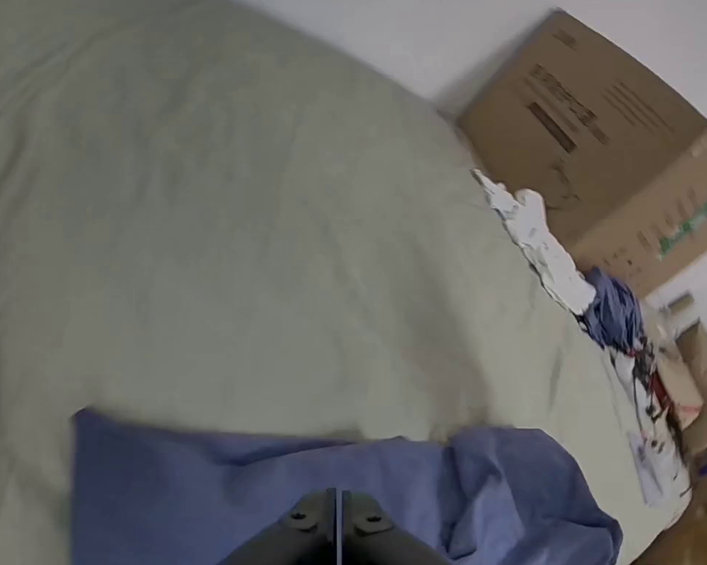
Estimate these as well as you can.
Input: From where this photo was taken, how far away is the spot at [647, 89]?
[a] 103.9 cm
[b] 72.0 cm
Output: [b] 72.0 cm
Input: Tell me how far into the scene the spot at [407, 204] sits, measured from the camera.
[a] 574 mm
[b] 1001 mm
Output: [a] 574 mm
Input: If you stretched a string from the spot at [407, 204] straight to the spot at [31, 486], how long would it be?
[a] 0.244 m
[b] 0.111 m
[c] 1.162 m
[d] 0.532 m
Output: [d] 0.532 m
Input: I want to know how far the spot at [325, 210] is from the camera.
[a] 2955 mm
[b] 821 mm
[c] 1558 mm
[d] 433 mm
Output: [d] 433 mm
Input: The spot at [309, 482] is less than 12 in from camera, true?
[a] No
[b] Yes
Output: [b] Yes
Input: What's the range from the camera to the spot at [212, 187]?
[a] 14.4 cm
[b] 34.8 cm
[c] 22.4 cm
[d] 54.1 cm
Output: [b] 34.8 cm
